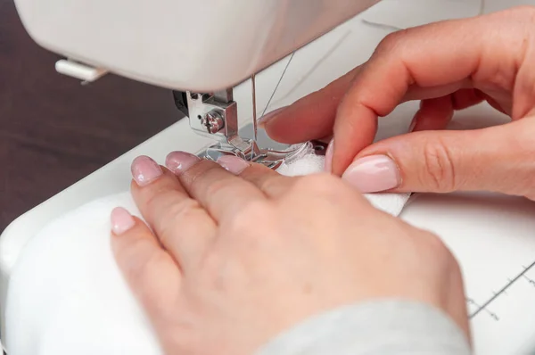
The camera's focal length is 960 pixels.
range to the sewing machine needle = 0.31 m
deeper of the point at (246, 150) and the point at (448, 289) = the point at (246, 150)
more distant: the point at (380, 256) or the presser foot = the presser foot
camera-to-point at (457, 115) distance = 0.36 m
